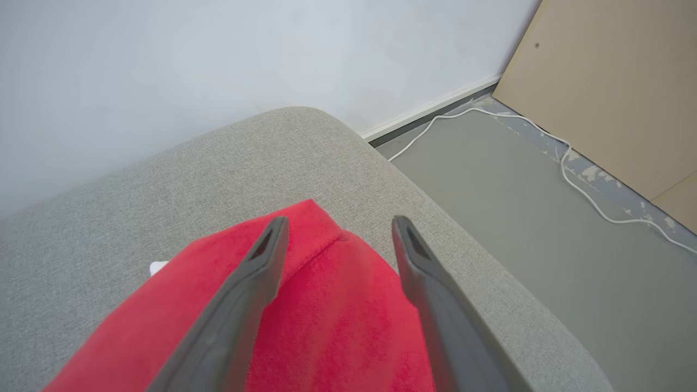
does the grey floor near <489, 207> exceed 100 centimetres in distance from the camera no
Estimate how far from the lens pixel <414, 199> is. approximately 27.5 centimetres
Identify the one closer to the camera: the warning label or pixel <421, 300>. I'd need a view that shows the warning label, and this one doesn't.
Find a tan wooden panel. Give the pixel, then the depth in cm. <615, 81>, 62.7 centimetres
